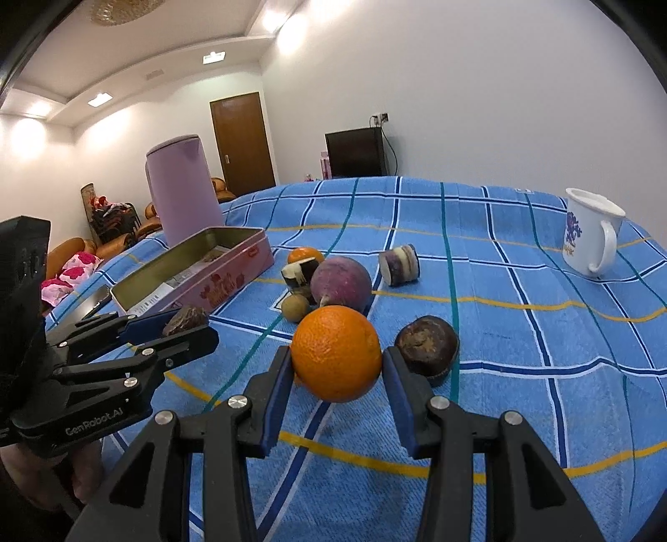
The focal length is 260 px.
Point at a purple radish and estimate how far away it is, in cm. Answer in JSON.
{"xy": [341, 281], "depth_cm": 19.9}
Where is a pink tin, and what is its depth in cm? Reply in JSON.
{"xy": [207, 268], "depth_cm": 24.4}
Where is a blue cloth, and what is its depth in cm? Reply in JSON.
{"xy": [512, 320], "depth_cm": 18.1}
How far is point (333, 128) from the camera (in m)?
2.19
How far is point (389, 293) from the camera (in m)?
0.24
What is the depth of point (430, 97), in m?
1.18
